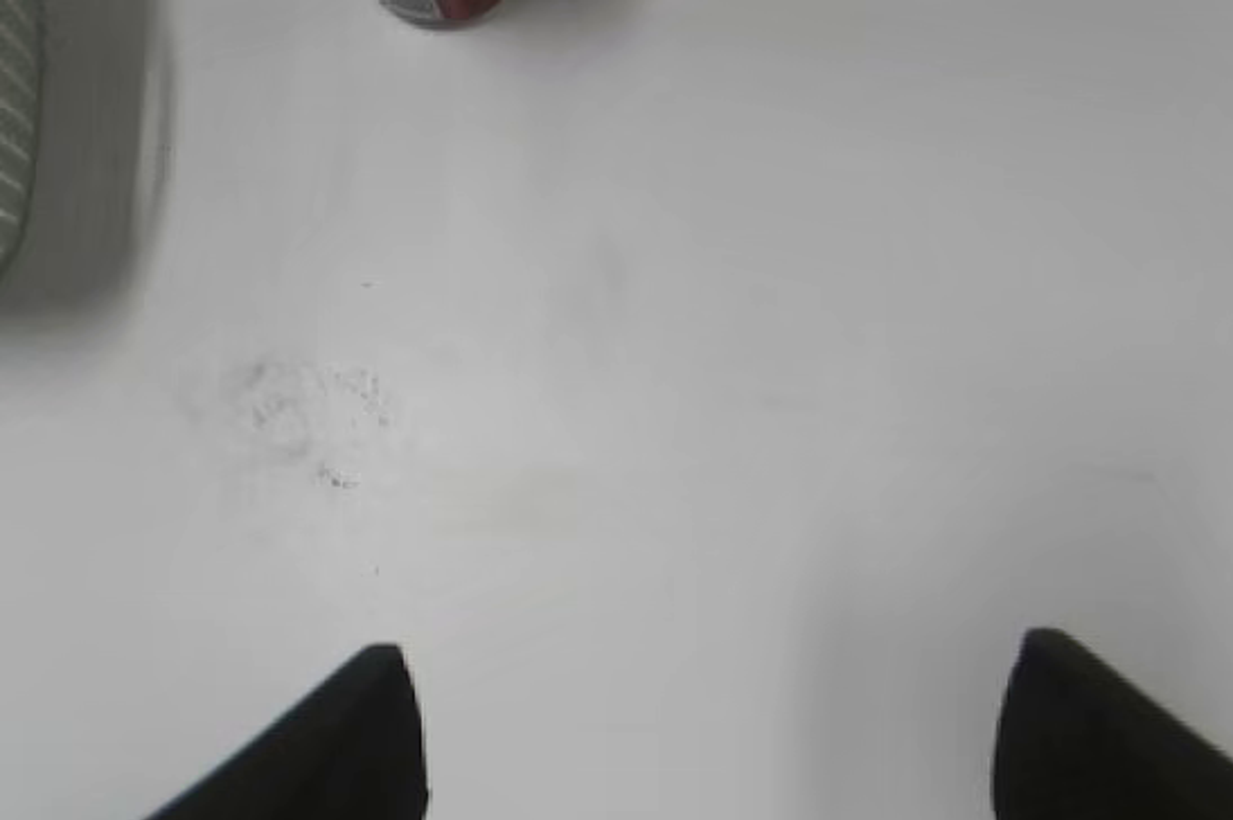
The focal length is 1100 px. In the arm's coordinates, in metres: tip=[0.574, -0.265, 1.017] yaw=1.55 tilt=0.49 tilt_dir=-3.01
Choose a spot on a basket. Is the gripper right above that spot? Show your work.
Basket: at (19, 136)
Going straight down, the gripper lands at: (760, 621)
Error right in the picture ≈ -0.216 m
Error up in the picture ≈ 0.145 m
Picture right, in the arm's axes = (cos(yaw), sin(yaw)) = (cos(1.55), sin(1.55)) = (0.021, 1.000)
Picture up, in the arm's axes = (-sin(yaw), cos(yaw)) = (-1.000, 0.021)
Move = error right × picture right + error up × picture up = -0.216 × (0.021, 1.000) + 0.145 × (-1.000, 0.021) = (-0.150, -0.213) m
Goal = tip + move = (0.574, -0.265) + (-0.150, -0.213) = (0.424, -0.478) m
Distance to move = √((-0.150)² + (-0.213)²) = 0.261 m
Lined up (within 0.02 m)? 0.261 ≥ 0.02, so no
